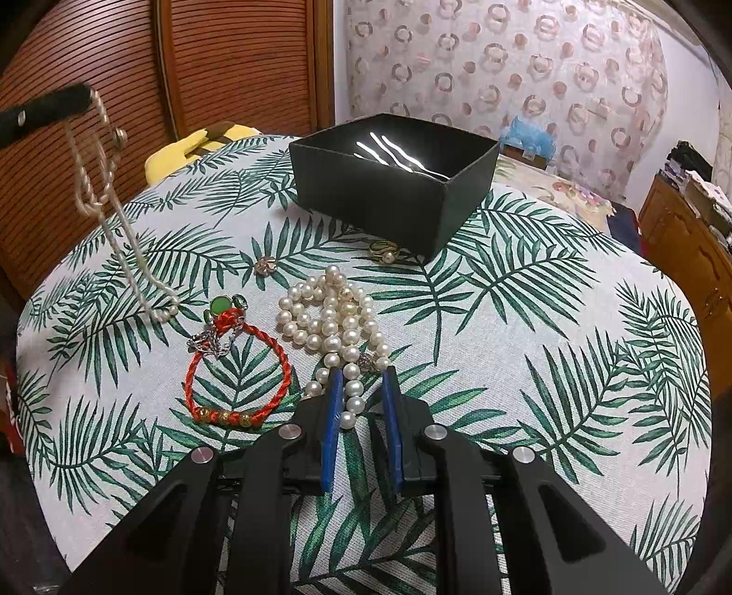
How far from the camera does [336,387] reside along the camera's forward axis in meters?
0.106

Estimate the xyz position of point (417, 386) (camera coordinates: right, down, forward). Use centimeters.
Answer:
(2.4, 4.1, 12.8)

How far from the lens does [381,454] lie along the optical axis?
0.107m

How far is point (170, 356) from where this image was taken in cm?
13.5

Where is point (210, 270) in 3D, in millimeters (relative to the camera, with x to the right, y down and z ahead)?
(-110, -20, 182)

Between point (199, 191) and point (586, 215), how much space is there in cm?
119.6

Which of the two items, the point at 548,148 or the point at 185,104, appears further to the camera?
the point at 548,148

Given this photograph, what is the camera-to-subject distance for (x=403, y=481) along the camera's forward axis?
0.203ft

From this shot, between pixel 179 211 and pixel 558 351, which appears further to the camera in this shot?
pixel 179 211

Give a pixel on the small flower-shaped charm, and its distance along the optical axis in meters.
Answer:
(264,267), 0.178 meters

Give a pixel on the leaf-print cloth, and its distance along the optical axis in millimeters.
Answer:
(551,365), 131 millimeters

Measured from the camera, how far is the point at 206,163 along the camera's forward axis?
336 mm

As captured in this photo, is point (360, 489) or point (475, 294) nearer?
point (360, 489)

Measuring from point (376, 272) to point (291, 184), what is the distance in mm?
151

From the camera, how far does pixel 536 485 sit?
0.162 feet

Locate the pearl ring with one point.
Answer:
(384,253)

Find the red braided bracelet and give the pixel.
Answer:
(281, 361)

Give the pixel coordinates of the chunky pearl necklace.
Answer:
(328, 318)

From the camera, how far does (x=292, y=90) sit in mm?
991

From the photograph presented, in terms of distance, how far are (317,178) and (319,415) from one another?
0.556 feet

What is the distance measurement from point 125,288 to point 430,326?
0.761ft

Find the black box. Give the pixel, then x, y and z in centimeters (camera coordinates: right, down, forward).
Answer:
[449, 210], at (5.0, -5.3, 16.4)

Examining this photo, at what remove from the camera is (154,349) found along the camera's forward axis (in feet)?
0.452
